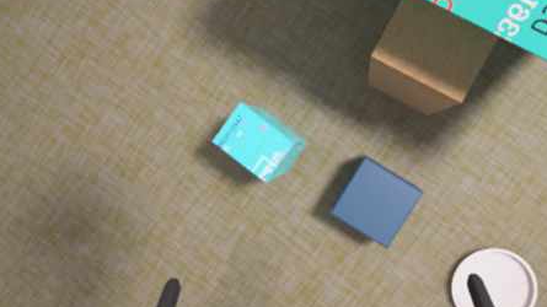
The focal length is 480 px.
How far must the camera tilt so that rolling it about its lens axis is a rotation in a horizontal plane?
10 degrees.
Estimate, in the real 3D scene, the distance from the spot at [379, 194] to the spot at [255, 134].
88mm.
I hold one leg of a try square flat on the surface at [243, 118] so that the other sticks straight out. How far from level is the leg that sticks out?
90 degrees.
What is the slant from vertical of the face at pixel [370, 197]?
90 degrees.
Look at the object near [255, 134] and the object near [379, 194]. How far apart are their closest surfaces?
39mm.
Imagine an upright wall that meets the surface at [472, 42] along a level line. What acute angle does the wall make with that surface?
90 degrees.
